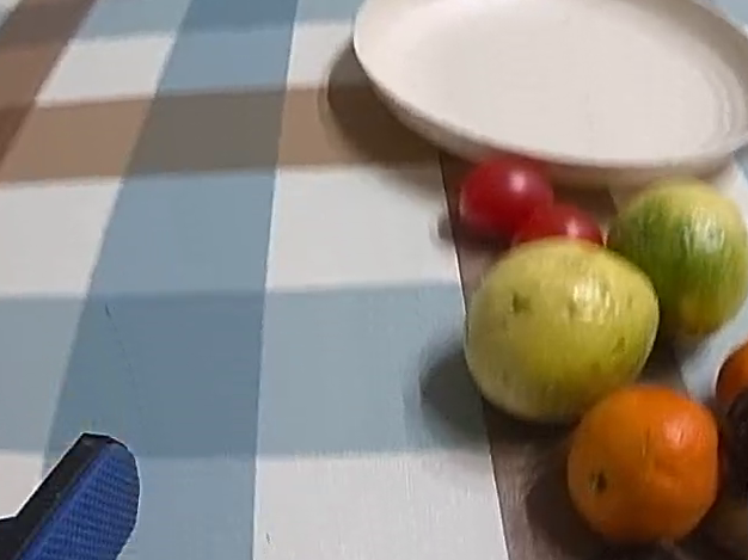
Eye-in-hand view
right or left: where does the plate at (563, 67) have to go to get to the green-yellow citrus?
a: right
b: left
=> a
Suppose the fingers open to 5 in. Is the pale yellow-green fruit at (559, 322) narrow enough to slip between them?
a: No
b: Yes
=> b
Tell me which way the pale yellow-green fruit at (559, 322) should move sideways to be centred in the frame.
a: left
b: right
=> a
